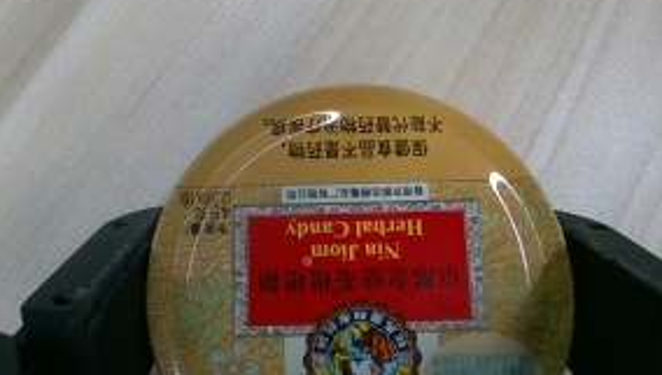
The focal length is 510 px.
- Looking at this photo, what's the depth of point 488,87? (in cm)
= 11.8
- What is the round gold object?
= It is a tin of Nin Jiom Herbal Candy.
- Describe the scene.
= A round gold tin of Nin Jiom herbal candy, with a red label and Chinese text, appears upside down in the view. Black gripper fingers are on either side of it. Behind it is a light surface with a wood-grain pattern.
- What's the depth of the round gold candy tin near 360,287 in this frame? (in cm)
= 7.1
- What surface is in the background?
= A pale, wood-grain surface
